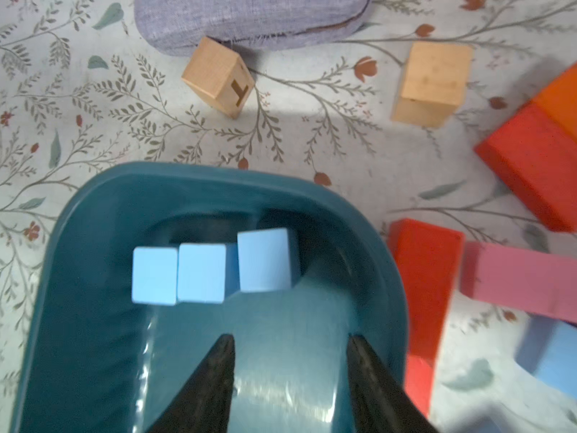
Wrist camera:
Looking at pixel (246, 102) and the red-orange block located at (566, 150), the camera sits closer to the red-orange block located at (566, 150).
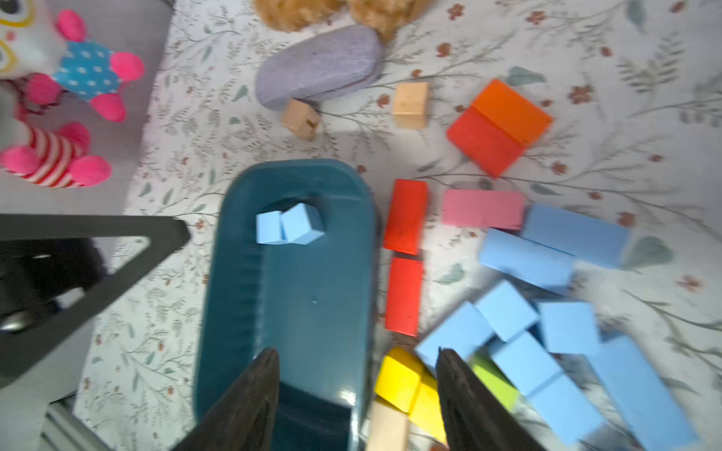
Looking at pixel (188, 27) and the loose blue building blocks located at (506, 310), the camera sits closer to the loose blue building blocks located at (506, 310).
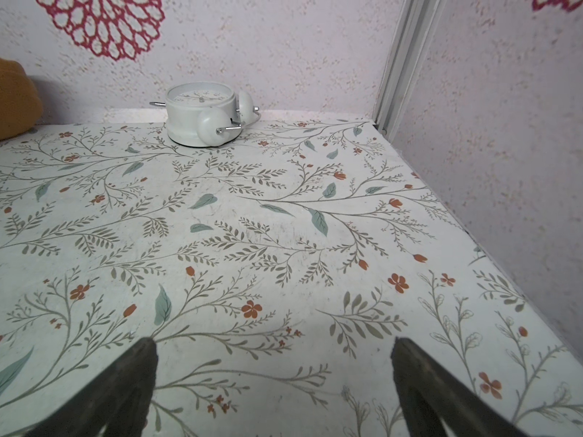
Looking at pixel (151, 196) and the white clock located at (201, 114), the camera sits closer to pixel (151, 196).
